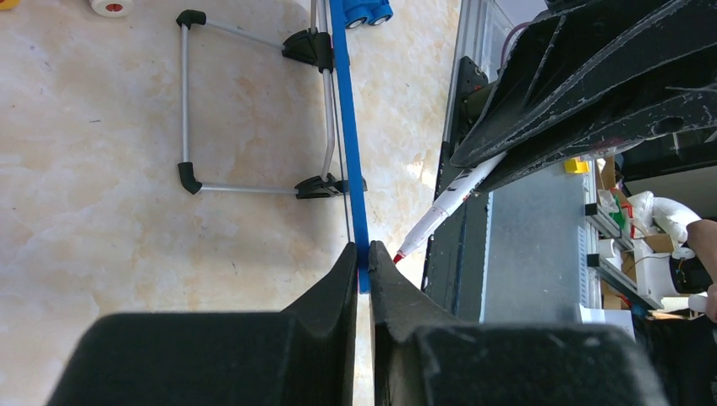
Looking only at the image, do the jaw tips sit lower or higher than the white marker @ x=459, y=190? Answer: Lower.
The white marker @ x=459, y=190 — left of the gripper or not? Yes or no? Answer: No.
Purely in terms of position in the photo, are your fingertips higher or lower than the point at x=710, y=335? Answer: Higher.
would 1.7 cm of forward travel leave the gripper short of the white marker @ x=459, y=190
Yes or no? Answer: Yes.
